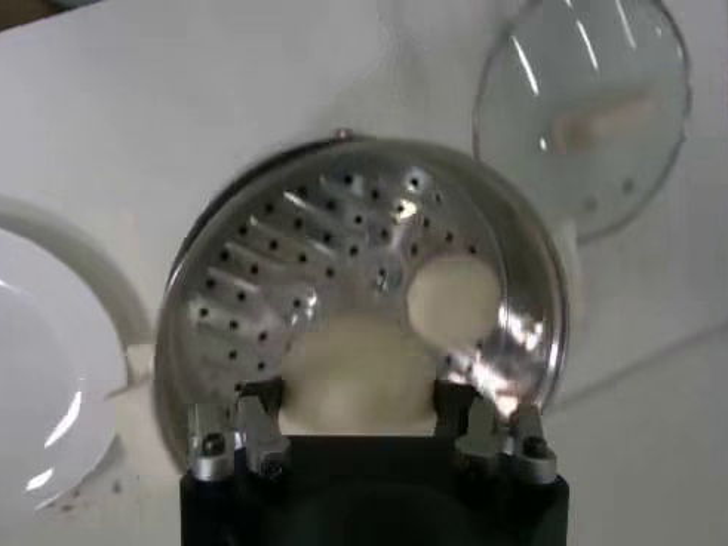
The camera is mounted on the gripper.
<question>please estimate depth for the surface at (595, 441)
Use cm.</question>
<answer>61.0 centimeters</answer>
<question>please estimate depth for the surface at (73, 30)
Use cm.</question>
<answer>41.5 centimeters</answer>
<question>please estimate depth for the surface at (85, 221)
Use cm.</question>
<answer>45.1 centimeters</answer>
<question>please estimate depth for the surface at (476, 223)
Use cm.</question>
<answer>40.7 centimeters</answer>
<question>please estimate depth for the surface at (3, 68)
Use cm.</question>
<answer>40.4 centimeters</answer>
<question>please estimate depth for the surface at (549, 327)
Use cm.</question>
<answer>38.3 centimeters</answer>
